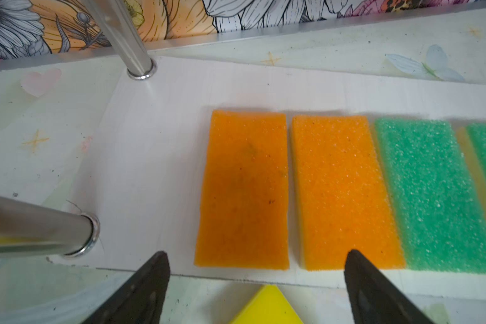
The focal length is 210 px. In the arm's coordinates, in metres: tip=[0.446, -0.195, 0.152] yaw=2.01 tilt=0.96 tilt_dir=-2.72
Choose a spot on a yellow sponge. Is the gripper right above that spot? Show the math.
Yellow sponge: at (268, 314)
Where the gripper would land: (254, 265)
Gap right in the image ~ 0.012 m
Gap up in the image ~ -0.033 m
Image right, in the arm's axes = (cos(yaw), sin(yaw)) = (cos(2.01), sin(2.01)) = (-0.425, 0.905)
Image up, in the arm's axes = (-sin(yaw), cos(yaw)) = (-0.905, -0.425)
Move = gap right * image right + gap up * image up = 0.012 * (-0.425, 0.905) + (-0.033) * (-0.905, -0.425) = (0.025, 0.025) m
Goal = tip + move = (0.446, -0.195) + (0.025, 0.025) = (0.471, -0.170) m
Length of the move = sqrt(0.025**2 + 0.025**2) = 0.035 m
Lined up (within 0.02 m)? 0.035 >= 0.02, so no
